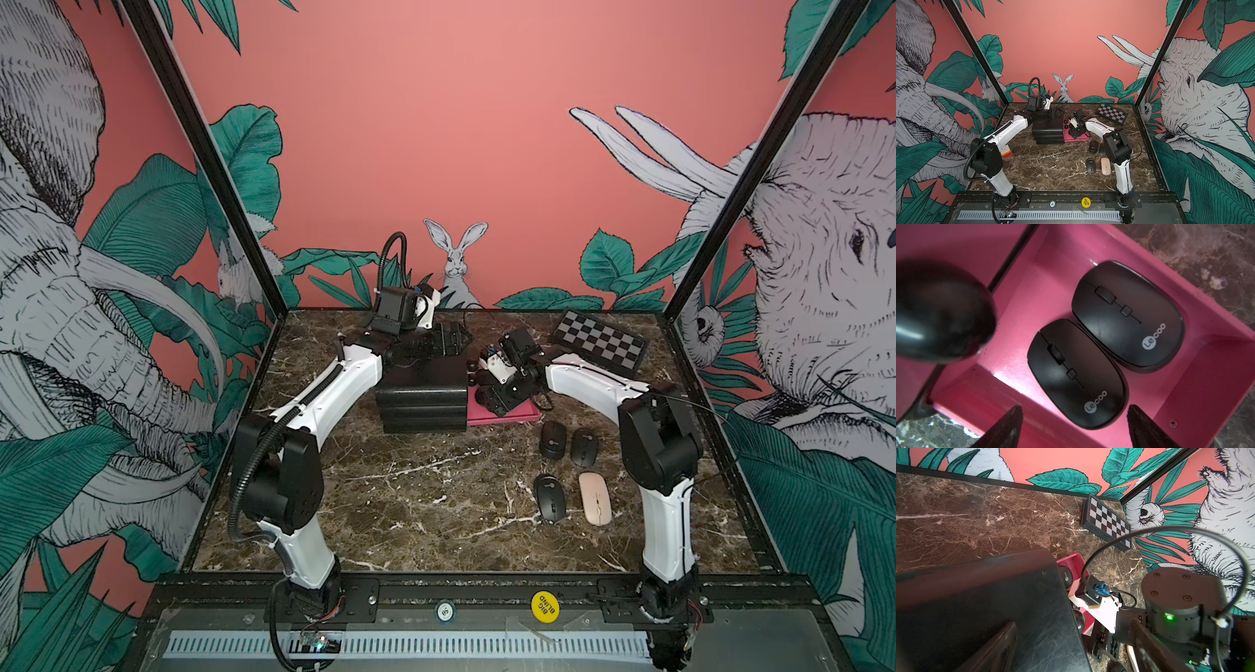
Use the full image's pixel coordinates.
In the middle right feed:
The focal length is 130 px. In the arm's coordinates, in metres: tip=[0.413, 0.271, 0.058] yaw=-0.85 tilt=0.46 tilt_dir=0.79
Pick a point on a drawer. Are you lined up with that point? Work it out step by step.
Drawer: pixel (1216, 383)
Spot straight below the gripper: (1074, 408)
Error right in the picture ~ 0.111 m
Error up in the picture ~ 0.019 m
Picture right, in the arm's axes = (cos(yaw), sin(yaw)) = (cos(-0.85), sin(-0.85)) = (0.660, -0.751)
Picture up, in the arm's axes = (-sin(yaw), cos(yaw)) = (0.751, 0.660)
Move = error right * picture right + error up * picture up = 0.111 * (0.660, -0.751) + 0.019 * (0.751, 0.660) = (0.088, -0.071) m
Target = tip + move = (0.413, 0.271) + (0.088, -0.071) = (0.501, 0.200) m
Length of the move = sqrt(0.088**2 + (-0.071)**2) = 0.113 m
Lined up (within 0.02 m)? 0.113 >= 0.02, so no
